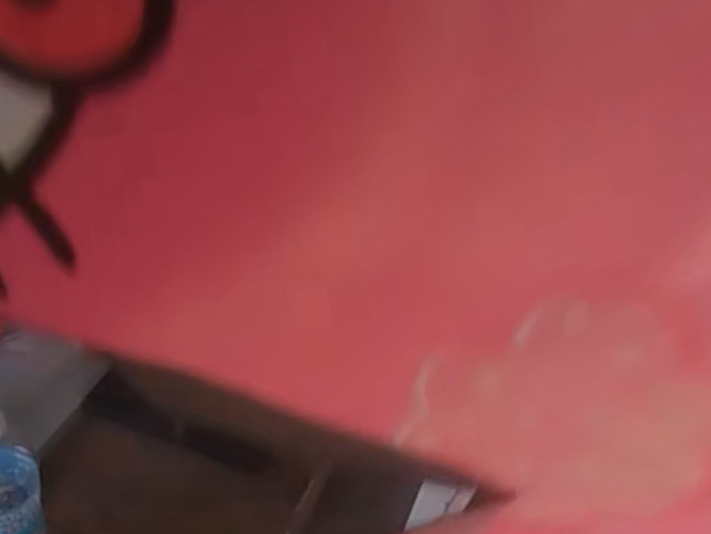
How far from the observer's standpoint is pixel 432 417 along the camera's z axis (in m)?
0.072

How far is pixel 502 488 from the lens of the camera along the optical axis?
75mm

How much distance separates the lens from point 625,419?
0.227 feet

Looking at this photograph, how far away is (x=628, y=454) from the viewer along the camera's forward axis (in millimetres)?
71

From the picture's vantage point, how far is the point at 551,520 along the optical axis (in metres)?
0.077

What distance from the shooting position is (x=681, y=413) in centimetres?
6.8

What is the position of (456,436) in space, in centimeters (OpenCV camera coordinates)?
(0.9, 1.6, 7.3)

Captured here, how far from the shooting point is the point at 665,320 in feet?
0.214

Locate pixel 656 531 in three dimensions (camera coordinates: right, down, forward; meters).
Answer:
(0.027, 0.024, 0.076)

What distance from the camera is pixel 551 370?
6.7cm

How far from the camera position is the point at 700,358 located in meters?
0.066
